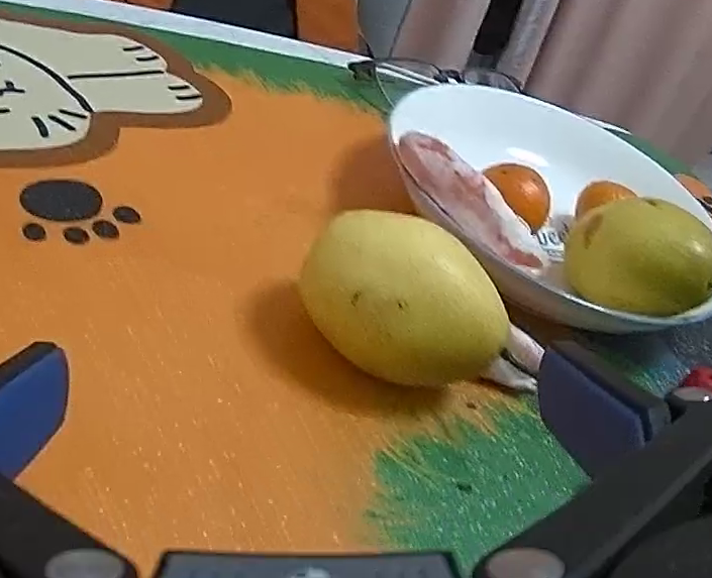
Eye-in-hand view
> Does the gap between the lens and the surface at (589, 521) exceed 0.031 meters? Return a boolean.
True
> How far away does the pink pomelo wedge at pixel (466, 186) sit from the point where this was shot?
I'd say 0.323 meters.
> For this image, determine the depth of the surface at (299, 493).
0.243 meters.
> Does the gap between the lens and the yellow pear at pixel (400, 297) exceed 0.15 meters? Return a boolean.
True
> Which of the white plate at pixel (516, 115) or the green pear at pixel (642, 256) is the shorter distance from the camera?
I'd say the green pear.
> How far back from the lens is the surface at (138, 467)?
Looks like 0.230 meters.
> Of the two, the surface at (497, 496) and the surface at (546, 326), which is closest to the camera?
The nearer one is the surface at (497, 496).
